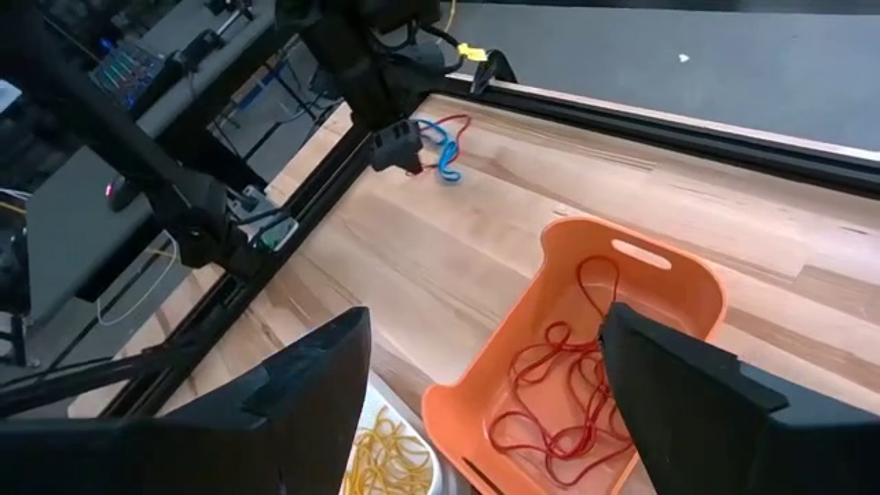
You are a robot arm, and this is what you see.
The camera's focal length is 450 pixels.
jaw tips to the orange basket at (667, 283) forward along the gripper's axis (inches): 8.4
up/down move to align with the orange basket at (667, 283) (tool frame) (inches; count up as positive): -3.5
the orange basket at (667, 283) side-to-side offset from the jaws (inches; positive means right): +6.1
